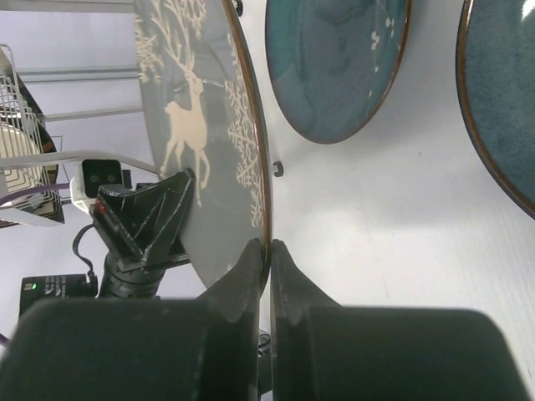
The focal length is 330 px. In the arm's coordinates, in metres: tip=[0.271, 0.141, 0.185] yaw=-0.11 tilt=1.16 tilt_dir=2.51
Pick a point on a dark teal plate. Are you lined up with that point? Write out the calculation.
Dark teal plate: at (335, 50)
Going straight down, the gripper lands at: (496, 184)
Offset right in the image ≈ -0.167 m
Offset up in the image ≈ 0.087 m
Image right, in the arm's axes = (cos(yaw), sin(yaw)) = (cos(-0.11), sin(-0.11)) = (0.994, -0.110)
Image up, in the arm's axes = (-sin(yaw), cos(yaw)) = (0.110, 0.994)
Move = offset right × image right + offset up × image up = -0.167 × (0.994, -0.110) + 0.087 × (0.110, 0.994) = (-0.156, 0.105) m
New position = tip + move = (0.271, 0.141) + (-0.156, 0.105) = (0.115, 0.246) m
Length of the move = √((-0.156)² + 0.105²) = 0.188 m
Lined up (within 0.02 m)? 0.188 ≥ 0.02, so no
